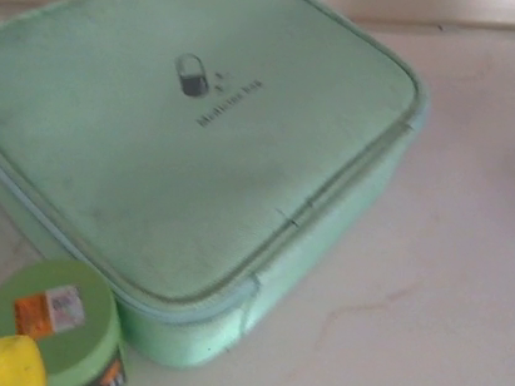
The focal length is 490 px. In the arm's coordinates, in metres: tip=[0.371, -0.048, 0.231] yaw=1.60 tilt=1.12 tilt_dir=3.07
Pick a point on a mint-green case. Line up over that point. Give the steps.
Mint-green case: at (188, 115)
Going straight down, the gripper lands: below the picture
Offset right in the picture ≈ -0.031 m
Offset up in the picture ≈ 0.173 m
Picture right, in the arm's axes = (cos(yaw), sin(yaw)) = (cos(1.60), sin(1.60)) = (-0.029, 1.000)
Picture up, in the arm's axes = (-sin(yaw), cos(yaw)) = (-1.000, -0.029)
Move = offset right × picture right + offset up × picture up = -0.031 × (-0.029, 1.000) + 0.173 × (-1.000, -0.029) = (-0.172, -0.036) m
New position = tip + move = (0.371, -0.048) + (-0.172, -0.036) = (0.199, -0.084) m
Length of the move = √((-0.172)² + (-0.036)²) = 0.176 m
Lined up before moving (within 0.02 m)? 0.176 ≥ 0.02, so no
